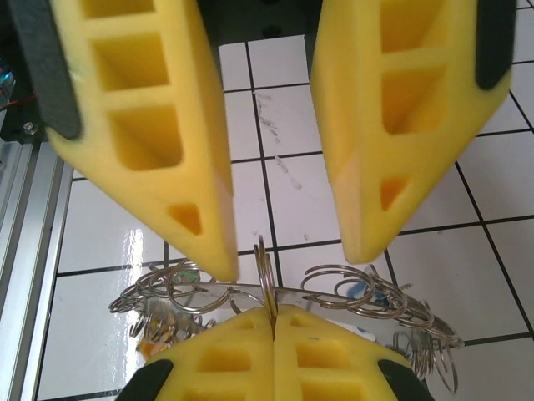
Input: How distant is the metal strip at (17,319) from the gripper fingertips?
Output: 289 millimeters
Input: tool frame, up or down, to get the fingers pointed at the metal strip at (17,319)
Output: down
